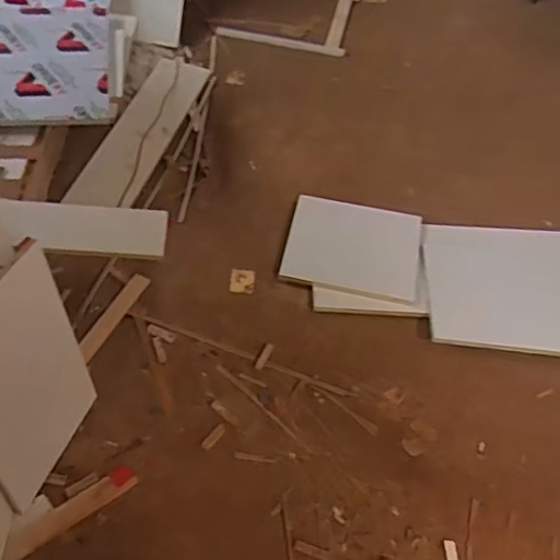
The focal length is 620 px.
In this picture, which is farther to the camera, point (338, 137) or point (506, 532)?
point (338, 137)

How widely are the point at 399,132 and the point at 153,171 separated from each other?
87.4cm

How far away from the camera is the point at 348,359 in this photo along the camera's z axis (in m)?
1.64

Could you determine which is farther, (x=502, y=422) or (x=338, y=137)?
(x=338, y=137)

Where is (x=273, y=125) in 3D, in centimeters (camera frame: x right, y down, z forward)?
(-2.9, -53.9, 226.4)

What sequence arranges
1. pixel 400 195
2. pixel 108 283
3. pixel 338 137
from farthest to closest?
pixel 338 137 > pixel 400 195 > pixel 108 283

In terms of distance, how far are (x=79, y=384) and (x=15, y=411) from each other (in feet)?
0.67

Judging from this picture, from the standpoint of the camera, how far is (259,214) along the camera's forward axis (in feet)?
6.32

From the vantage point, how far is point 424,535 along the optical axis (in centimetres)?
137.9

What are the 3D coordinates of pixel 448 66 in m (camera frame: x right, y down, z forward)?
(0.623, -0.795, 2.530)

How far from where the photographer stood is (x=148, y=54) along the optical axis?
2474 millimetres

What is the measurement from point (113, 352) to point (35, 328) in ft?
1.18

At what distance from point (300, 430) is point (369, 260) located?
546 millimetres

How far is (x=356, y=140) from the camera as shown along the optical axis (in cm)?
225.0

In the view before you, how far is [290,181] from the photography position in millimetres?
2066

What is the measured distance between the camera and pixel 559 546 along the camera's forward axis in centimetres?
140.3

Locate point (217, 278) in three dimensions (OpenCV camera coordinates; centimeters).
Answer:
(-18.0, -0.3, 174.6)

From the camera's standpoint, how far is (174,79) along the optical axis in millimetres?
2376

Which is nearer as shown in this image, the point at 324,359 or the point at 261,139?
the point at 324,359

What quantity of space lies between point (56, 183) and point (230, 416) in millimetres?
992

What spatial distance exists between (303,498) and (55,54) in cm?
142.0

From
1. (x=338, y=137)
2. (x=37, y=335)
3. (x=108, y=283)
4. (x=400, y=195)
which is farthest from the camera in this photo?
(x=338, y=137)

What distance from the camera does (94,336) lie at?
5.265 ft
